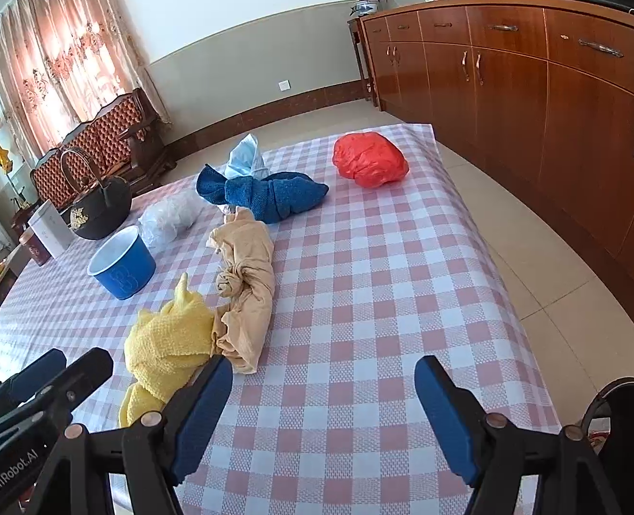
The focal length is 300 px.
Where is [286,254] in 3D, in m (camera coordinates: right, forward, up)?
(-0.028, 0.266, 0.002)

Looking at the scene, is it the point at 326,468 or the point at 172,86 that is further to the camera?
the point at 172,86

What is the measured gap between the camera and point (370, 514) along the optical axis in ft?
0.333

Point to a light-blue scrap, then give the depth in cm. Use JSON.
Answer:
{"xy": [245, 156], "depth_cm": 32.5}

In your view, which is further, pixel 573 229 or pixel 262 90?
pixel 262 90

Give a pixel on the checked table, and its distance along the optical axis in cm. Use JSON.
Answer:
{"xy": [368, 286], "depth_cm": 21.4}

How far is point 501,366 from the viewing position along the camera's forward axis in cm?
13.8

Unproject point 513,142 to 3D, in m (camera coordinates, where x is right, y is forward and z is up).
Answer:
(0.698, 0.831, 0.430)

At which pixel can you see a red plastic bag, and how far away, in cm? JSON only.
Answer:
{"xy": [370, 161], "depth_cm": 27.1}

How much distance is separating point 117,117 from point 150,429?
281.5cm

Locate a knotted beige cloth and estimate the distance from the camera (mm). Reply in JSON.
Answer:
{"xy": [247, 286], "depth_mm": 215}

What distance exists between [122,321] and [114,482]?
176mm

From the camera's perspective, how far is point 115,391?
19.8cm

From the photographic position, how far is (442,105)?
121.0 centimetres

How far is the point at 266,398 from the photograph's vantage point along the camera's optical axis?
0.550ft

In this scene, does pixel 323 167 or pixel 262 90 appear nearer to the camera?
pixel 323 167

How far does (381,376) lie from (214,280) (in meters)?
0.179

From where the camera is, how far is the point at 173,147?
238.7cm

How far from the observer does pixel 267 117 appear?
2411 mm

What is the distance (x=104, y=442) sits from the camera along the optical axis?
0.058 m

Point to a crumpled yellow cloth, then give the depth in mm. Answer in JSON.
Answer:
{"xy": [170, 339], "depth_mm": 163}

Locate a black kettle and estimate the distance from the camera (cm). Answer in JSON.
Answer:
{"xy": [100, 207], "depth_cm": 42.5}

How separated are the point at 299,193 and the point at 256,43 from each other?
246.3 cm
